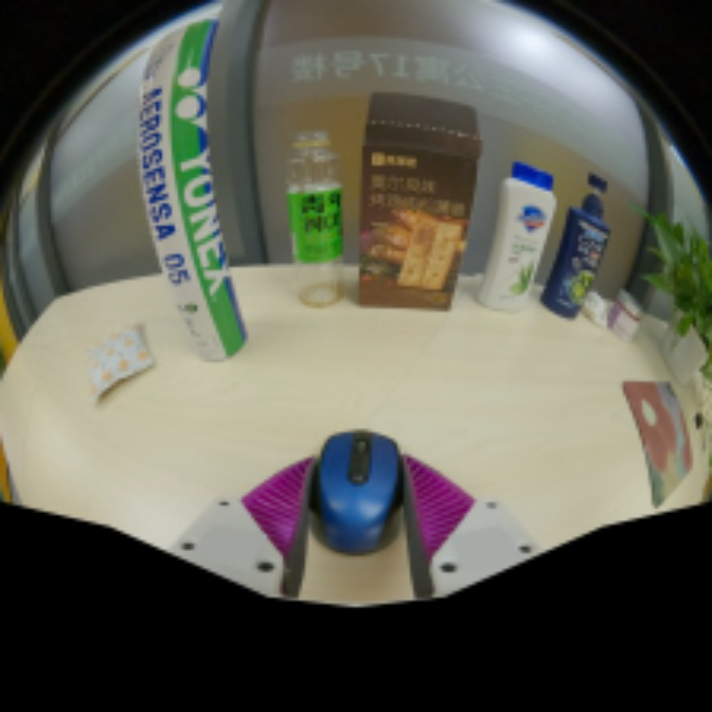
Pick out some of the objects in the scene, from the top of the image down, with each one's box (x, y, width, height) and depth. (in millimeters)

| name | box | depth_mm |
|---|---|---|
| brown cardboard box | [359, 92, 124, 216] | 208 |
| clear plastic bottle | [286, 130, 57, 175] | 232 |
| white bottle with blue cap | [480, 162, 76, 150] | 235 |

